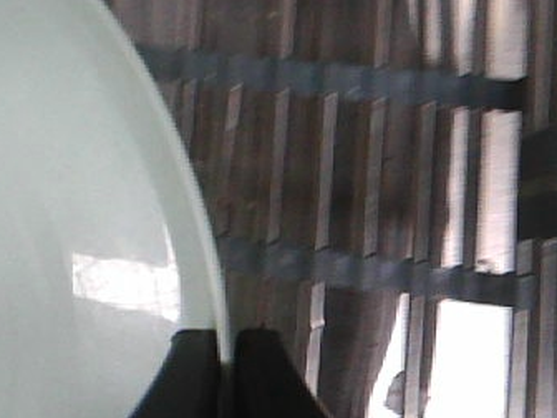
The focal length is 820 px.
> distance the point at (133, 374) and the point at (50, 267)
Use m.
0.026
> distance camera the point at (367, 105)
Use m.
0.282
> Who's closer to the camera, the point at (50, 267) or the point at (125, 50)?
point at (125, 50)
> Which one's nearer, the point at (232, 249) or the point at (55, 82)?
point at (55, 82)
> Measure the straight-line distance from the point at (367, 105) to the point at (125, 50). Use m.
0.163
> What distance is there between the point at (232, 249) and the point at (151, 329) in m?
0.127
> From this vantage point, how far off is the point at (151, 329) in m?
0.148
